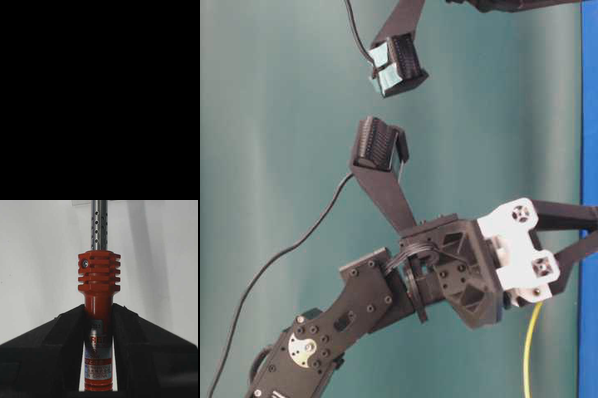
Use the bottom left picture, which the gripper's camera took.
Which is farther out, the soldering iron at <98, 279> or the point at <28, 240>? That's the point at <28, 240>.
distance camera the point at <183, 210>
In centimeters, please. Roughly 20.1 cm from the viewpoint.
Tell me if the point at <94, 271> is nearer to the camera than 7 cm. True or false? False
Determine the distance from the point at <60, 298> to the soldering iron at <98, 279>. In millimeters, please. They're about 78 mm apart.
